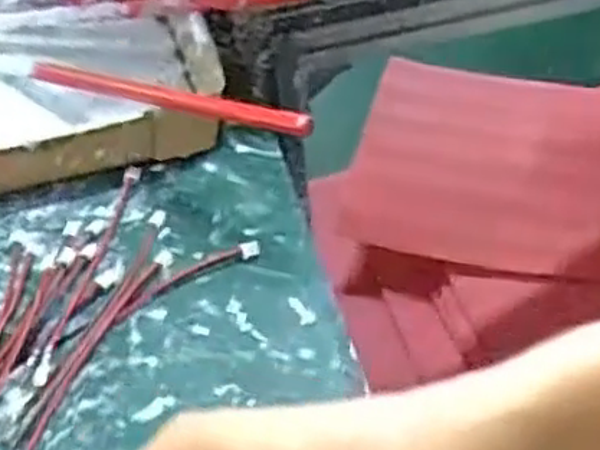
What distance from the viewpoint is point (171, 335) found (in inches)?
16.68

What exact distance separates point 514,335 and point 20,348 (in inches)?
23.98

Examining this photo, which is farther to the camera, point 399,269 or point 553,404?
point 399,269

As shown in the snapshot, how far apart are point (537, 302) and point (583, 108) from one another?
0.916 feet

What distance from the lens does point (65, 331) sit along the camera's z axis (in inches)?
16.78

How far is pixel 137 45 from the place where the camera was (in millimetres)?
578

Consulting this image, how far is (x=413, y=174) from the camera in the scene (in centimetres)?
108.2

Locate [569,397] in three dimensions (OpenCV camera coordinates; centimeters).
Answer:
(8.3, 5.3, 30.1)

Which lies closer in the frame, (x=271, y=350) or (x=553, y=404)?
(x=553, y=404)

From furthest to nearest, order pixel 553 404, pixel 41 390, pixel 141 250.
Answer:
pixel 141 250 → pixel 41 390 → pixel 553 404

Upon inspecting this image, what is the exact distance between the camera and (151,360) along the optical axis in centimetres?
41.4

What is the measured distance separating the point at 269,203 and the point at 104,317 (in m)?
0.10

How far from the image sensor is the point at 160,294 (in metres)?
0.44

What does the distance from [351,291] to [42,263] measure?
0.59 meters

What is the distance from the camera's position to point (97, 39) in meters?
0.58

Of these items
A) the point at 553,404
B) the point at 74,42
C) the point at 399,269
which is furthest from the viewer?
the point at 399,269

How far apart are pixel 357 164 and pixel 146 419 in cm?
70.9

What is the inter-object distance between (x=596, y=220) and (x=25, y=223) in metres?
0.76

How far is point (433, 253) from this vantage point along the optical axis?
3.363 ft

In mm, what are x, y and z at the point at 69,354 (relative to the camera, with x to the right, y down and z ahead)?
(-103, 57, 416)

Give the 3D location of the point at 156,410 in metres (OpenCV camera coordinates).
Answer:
(-0.061, 0.078, 0.397)

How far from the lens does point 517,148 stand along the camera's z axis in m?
1.09

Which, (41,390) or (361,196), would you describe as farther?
(361,196)
